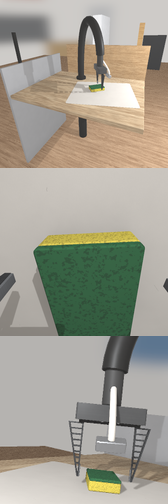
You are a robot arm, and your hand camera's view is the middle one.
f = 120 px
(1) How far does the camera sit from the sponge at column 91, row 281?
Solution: approx. 3.3 inches
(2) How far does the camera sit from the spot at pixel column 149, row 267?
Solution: approx. 4.2 inches
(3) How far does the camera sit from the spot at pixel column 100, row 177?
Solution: approx. 3.1 inches
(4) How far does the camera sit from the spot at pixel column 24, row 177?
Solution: approx. 3.2 inches
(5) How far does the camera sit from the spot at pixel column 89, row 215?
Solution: approx. 3.5 inches
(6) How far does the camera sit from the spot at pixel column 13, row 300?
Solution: approx. 5.4 inches
